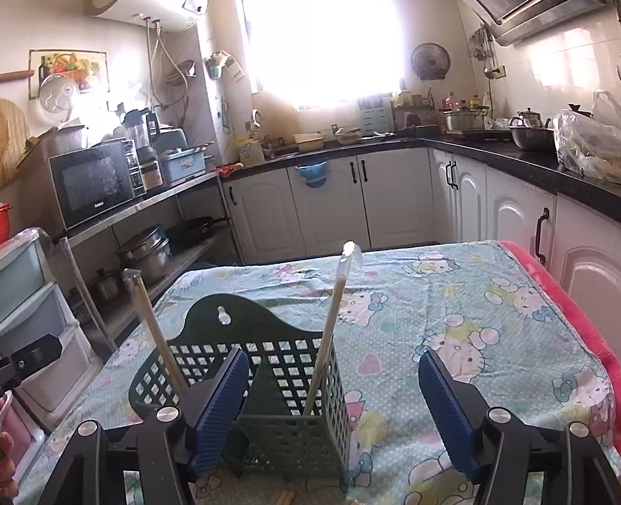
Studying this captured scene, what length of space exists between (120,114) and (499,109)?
228.9 cm

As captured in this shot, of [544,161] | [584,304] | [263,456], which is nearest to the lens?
[263,456]

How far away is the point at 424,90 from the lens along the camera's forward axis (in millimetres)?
1825

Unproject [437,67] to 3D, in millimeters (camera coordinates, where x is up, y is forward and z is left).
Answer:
(1361, 1723, -871)

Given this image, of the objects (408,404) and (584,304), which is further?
(584,304)

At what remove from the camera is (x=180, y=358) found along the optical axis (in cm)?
26.6

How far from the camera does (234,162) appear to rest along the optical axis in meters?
2.19

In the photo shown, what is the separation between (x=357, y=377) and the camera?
0.32 metres

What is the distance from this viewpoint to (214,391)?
8.7 cm

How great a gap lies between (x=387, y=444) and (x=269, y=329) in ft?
0.51

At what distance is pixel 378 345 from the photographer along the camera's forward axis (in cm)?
36.5

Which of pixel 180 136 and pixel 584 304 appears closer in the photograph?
pixel 584 304

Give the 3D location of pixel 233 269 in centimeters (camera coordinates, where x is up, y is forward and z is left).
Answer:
(-3.8, 69.8, 18.5)

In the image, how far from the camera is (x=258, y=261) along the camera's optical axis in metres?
1.99

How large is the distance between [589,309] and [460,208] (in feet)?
2.89

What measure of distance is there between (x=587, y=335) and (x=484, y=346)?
0.510ft

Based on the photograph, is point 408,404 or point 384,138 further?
point 384,138

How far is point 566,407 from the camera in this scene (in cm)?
17.8

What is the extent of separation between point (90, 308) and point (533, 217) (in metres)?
1.29

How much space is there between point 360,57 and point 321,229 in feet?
4.55

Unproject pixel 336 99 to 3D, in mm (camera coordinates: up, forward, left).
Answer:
(1167, 2056, -174)

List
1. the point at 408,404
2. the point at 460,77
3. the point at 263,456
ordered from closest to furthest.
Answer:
the point at 263,456, the point at 408,404, the point at 460,77

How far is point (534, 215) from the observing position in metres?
0.53
